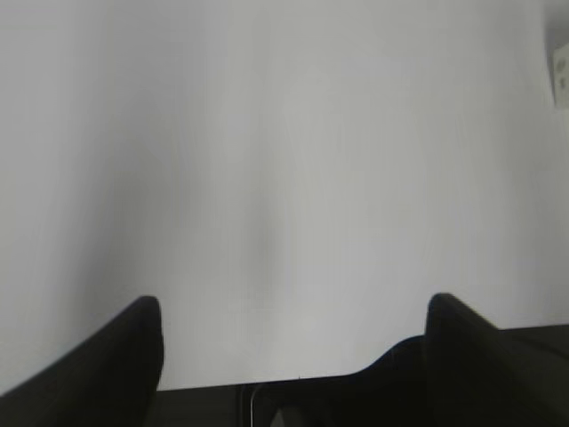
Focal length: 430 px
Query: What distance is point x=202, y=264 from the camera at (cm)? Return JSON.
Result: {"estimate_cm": 30.1}
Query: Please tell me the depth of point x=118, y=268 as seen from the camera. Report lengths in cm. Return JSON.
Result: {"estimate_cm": 30.2}
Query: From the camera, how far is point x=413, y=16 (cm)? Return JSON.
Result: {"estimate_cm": 33.8}
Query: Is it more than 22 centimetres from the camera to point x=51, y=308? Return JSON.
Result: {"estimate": true}
